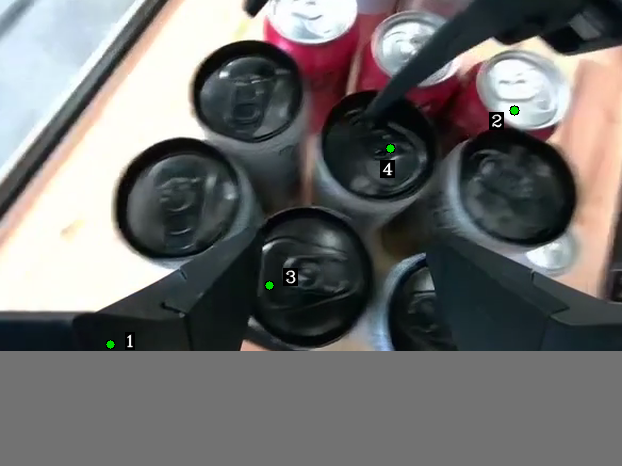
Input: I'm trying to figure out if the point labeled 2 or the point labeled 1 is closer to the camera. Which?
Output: The point labeled 1
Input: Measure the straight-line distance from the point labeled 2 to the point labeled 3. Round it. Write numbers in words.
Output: Seven inches
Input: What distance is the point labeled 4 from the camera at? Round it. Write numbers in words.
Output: Six inches
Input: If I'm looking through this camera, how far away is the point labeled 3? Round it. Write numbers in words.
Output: Five inches
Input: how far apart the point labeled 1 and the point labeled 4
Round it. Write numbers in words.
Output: Five inches
